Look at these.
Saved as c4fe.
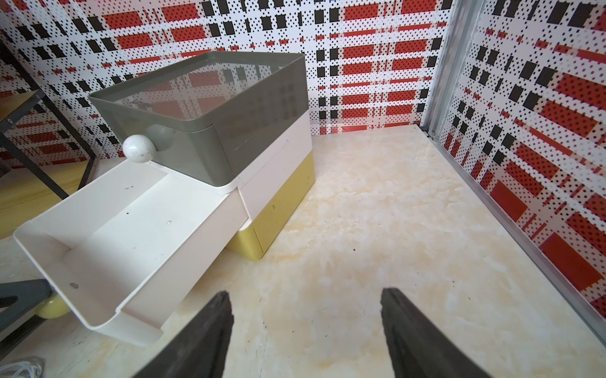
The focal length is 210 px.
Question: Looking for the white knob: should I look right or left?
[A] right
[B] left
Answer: [B] left

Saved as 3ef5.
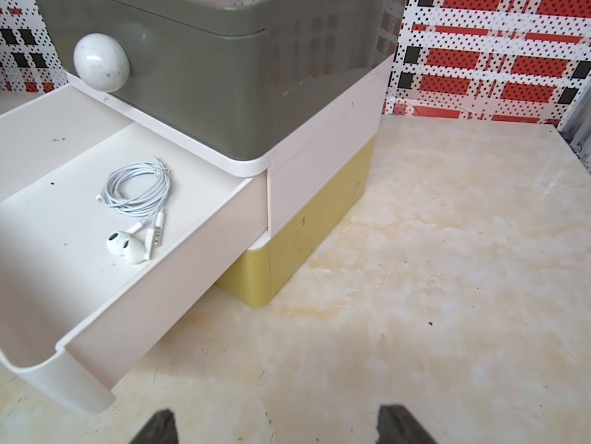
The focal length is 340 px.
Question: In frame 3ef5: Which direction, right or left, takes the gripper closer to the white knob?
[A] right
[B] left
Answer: [B] left

